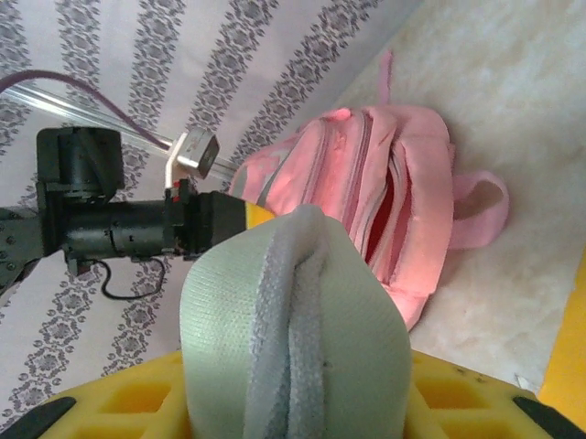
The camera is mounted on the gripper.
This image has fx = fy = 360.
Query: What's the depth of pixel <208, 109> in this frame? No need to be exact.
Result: 81cm
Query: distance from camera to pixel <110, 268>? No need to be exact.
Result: 80cm
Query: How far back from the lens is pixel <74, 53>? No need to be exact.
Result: 71cm
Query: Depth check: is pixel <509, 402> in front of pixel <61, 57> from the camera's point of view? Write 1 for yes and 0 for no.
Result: 1
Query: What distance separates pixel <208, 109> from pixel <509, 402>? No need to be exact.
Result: 83cm
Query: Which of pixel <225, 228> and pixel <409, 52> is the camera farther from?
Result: Pixel <409, 52>
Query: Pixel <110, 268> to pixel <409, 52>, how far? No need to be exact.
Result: 72cm
